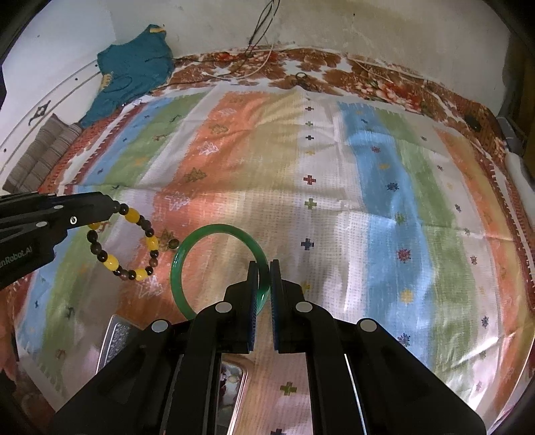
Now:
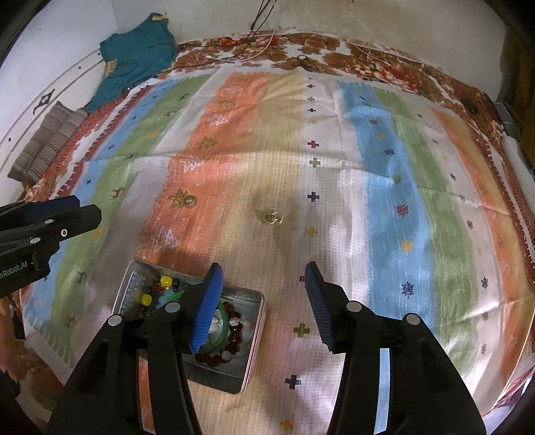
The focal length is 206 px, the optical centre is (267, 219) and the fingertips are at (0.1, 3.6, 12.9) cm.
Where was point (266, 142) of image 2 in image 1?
[258, 176]
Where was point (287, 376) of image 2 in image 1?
[272, 429]
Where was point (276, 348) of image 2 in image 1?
[262, 404]
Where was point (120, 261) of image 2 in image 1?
[105, 304]
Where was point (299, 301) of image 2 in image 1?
[286, 361]
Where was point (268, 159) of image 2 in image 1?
[259, 200]
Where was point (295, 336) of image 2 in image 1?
[281, 394]
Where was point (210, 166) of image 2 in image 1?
[197, 206]
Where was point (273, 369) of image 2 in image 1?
[258, 422]
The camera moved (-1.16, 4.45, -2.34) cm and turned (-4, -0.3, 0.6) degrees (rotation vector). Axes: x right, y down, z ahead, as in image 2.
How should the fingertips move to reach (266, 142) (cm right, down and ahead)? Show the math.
In image 1: (258, 176)
Lens distortion: too large to triangulate
Depth ≈ 32.4 cm
Right of the camera ≈ -0.1 cm
Down from the camera ≈ -12.7 cm
From the fingertips = (right, down, depth) − fingertips = (-0.1, -12.7, 32.4) − (0.1, 3.6, 12.9) = (-0.2, -16.3, 19.5) cm
Between the fingers? no
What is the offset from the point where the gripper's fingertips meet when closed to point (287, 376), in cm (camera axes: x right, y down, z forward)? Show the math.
In image 1: (272, 429)
Lens distortion: too large to triangulate
Depth ≈ 16.0 cm
Right of the camera ≈ 2.0 cm
Down from the camera ≈ 15.6 cm
From the fingertips = (right, down, depth) − fingertips = (2.0, 15.6, 16.0) − (0.1, 3.6, 12.9) = (1.9, 12.0, 3.1) cm
Between the fingers? no
